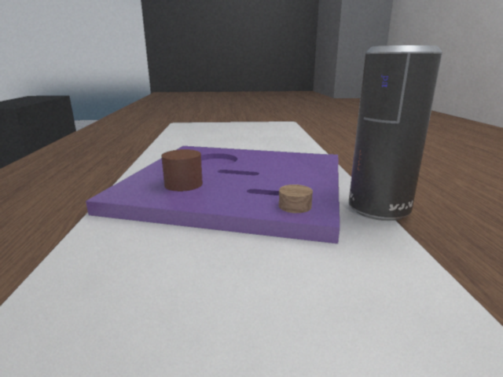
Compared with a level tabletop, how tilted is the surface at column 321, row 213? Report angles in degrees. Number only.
0
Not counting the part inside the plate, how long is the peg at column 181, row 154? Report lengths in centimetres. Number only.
3.0
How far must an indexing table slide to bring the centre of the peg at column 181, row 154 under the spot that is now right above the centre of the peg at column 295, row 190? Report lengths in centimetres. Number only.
11.2
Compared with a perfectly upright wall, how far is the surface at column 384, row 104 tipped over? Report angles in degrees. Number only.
0
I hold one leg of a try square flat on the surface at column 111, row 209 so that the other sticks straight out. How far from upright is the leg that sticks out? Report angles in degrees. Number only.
90
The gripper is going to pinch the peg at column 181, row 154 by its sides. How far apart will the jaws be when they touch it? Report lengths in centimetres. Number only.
3.6
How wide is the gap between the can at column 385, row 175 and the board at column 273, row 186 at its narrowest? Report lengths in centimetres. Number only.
0.9
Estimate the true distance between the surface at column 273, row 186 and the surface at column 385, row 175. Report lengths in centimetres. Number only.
9.9
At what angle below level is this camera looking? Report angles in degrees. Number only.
21
